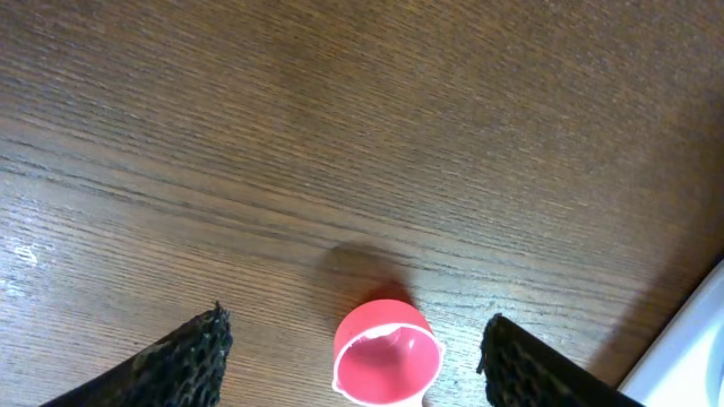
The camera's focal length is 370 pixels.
From the end effector fingertips to the white scale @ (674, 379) it is 0.179 metres.
